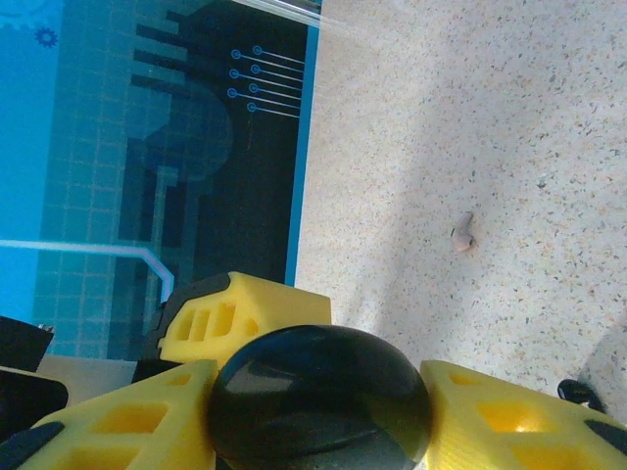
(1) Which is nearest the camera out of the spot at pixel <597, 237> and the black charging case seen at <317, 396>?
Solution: The black charging case seen at <317, 396>.
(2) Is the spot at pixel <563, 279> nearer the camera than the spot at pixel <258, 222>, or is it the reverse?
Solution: The spot at pixel <563, 279>.
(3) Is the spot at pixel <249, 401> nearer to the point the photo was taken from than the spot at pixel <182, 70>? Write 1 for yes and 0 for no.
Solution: 1
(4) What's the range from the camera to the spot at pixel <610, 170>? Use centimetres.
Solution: Approximately 22.0 cm.
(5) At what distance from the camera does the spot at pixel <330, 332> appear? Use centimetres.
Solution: Approximately 7.9 cm.
